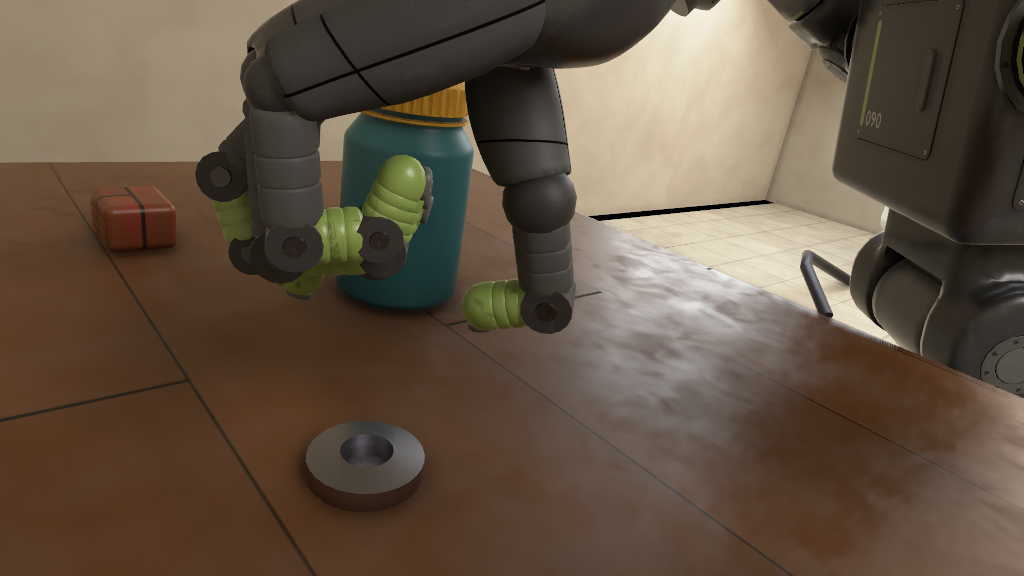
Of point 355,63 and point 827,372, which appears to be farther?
point 827,372

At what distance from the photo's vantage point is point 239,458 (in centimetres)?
24.0

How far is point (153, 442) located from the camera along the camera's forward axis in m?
0.24

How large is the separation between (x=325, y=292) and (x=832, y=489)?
0.29 metres

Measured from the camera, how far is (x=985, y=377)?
61.1 cm

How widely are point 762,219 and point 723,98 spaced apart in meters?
0.94

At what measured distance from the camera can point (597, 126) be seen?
374.2 cm

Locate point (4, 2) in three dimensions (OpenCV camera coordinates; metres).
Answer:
(-1.494, -0.841, 1.864)

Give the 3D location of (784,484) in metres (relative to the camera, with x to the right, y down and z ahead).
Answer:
(0.120, 0.087, 0.279)

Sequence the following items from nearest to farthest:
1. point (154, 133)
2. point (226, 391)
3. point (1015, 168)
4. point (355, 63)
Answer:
point (355, 63), point (226, 391), point (1015, 168), point (154, 133)

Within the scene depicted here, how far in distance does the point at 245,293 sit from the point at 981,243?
593 mm

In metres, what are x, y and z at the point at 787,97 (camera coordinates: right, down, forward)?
(2.206, -1.525, 5.069)

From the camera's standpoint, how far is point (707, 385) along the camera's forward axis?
1.161 ft

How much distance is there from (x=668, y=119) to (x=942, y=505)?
4.15 metres

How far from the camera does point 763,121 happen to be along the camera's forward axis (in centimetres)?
496.8

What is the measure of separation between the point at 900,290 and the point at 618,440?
0.59m

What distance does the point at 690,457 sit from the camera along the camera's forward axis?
0.29 m

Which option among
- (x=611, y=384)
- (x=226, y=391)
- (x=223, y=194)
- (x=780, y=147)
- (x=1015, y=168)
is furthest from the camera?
(x=780, y=147)

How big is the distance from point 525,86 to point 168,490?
18.1cm

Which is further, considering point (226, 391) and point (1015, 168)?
point (1015, 168)

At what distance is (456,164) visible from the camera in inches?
14.00

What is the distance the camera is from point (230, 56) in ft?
7.59

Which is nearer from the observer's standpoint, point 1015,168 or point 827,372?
point 827,372
